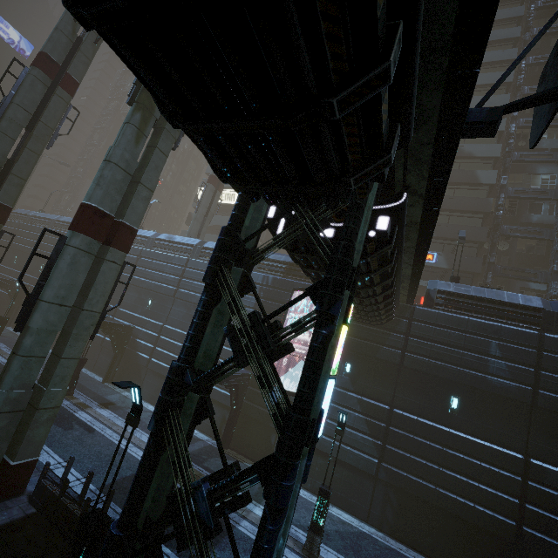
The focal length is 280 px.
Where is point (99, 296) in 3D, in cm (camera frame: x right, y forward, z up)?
(-693, 1079, -66)

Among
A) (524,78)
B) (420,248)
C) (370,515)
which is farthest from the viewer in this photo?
(524,78)

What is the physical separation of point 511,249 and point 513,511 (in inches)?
888

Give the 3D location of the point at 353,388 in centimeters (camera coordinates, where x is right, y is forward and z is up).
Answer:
(448, 1675, -657)

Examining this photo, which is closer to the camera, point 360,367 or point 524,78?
point 360,367

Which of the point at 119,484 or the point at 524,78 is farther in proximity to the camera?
the point at 524,78

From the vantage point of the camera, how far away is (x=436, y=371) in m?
15.3

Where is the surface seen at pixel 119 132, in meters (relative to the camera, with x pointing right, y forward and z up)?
(-6.11, 10.71, 5.61)

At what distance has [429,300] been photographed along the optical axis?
55.4 feet

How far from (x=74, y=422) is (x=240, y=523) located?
10.7m

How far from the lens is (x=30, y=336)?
9102mm

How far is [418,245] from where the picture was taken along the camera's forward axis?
947cm

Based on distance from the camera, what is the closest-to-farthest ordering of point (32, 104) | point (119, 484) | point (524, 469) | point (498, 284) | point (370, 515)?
point (119, 484) → point (524, 469) → point (370, 515) → point (32, 104) → point (498, 284)

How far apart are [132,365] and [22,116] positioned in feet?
59.9

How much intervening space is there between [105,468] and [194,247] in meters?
17.0

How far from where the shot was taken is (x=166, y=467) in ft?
19.3

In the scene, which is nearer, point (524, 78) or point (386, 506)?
point (386, 506)

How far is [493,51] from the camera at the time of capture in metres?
30.3

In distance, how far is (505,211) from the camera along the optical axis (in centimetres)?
2800

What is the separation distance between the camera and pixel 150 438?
532 cm

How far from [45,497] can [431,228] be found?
15.2 meters

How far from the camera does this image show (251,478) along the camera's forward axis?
539 cm

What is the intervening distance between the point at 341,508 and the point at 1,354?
2708 centimetres
